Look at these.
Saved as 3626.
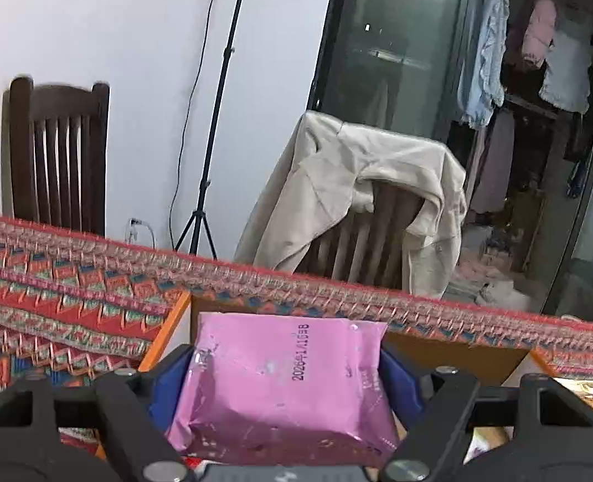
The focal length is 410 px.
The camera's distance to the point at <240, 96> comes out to 1.65 m.
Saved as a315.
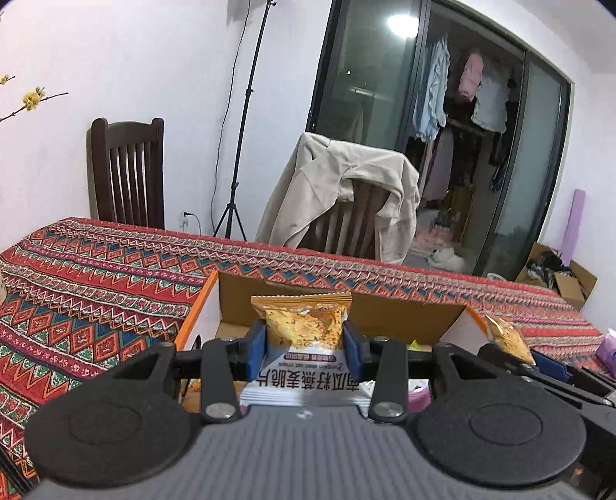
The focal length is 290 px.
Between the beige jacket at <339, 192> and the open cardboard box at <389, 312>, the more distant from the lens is the beige jacket.
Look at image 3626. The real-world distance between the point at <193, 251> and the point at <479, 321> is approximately 1.43 m.
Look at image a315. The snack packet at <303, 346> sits 0.13 m from the camera.
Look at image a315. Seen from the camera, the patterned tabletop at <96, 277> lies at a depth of 0.35 m.
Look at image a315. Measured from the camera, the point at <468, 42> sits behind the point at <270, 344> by 1.64 m.
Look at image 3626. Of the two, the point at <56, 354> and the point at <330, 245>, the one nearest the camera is the point at <56, 354>.
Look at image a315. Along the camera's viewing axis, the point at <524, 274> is 2.06 m out.
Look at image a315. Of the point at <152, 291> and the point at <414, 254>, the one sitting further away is the point at <414, 254>.
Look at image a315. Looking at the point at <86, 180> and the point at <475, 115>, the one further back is the point at <475, 115>.
